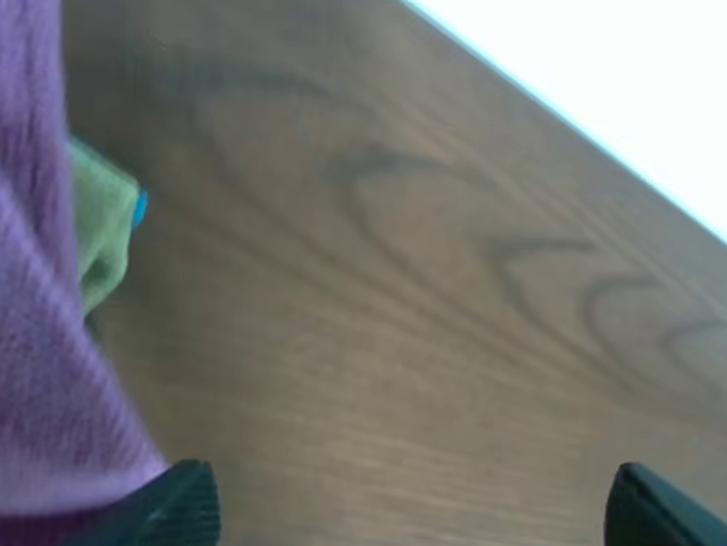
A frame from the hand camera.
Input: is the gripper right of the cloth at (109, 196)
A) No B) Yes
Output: B
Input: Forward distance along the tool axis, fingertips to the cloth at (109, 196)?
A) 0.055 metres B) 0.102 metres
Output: B
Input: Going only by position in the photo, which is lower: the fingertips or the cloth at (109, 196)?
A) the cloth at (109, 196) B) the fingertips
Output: B
